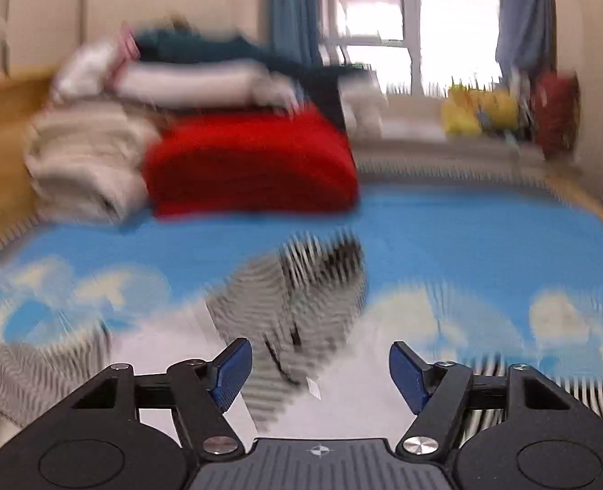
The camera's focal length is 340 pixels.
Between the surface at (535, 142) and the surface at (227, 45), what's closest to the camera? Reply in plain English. That's the surface at (227, 45).
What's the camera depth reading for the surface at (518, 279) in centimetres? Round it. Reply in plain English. It's 56 centimetres away.
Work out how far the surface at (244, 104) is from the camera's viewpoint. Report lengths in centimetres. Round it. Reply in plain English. Looks like 86 centimetres.
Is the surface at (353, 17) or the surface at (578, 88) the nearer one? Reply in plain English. The surface at (578, 88) is nearer.
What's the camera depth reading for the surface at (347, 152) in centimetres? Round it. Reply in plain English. Around 94 centimetres.
